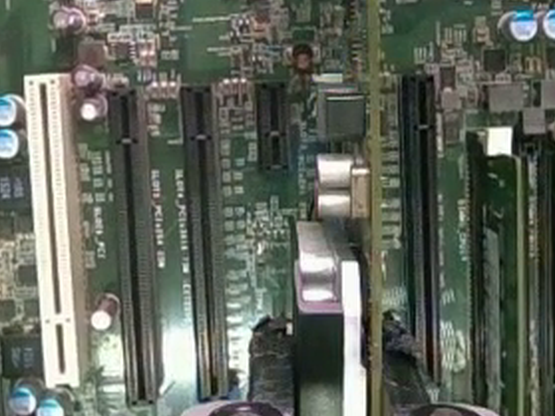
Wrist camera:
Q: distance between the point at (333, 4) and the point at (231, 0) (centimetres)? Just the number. 2.9
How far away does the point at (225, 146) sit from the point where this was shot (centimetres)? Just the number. 22.4
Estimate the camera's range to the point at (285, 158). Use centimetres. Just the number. 21.9
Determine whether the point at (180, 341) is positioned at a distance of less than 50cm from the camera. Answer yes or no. Yes.
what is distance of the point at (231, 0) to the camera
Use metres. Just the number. 0.217
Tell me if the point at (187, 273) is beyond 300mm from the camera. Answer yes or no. No.
